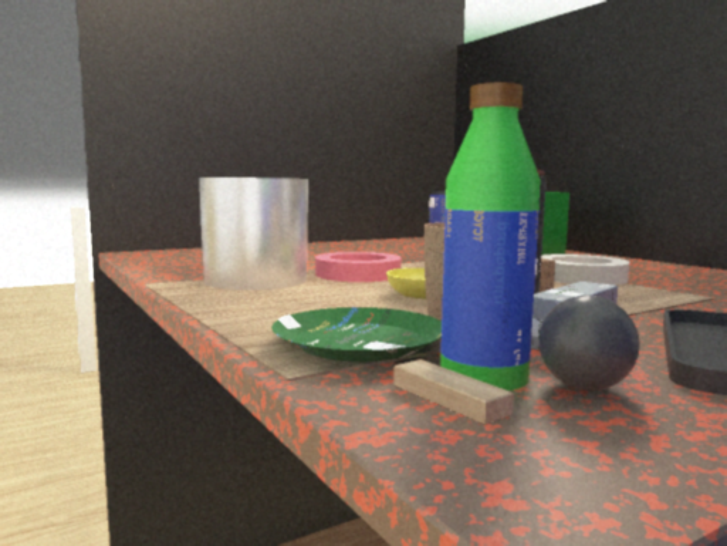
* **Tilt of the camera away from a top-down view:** 81 deg
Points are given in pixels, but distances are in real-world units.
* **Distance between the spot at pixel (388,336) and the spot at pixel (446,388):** 134 millimeters
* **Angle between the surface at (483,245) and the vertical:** 0 deg
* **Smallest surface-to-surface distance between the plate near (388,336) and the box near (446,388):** 18 millimeters
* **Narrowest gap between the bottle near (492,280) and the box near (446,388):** 9 millimeters
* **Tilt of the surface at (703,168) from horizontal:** 90 deg
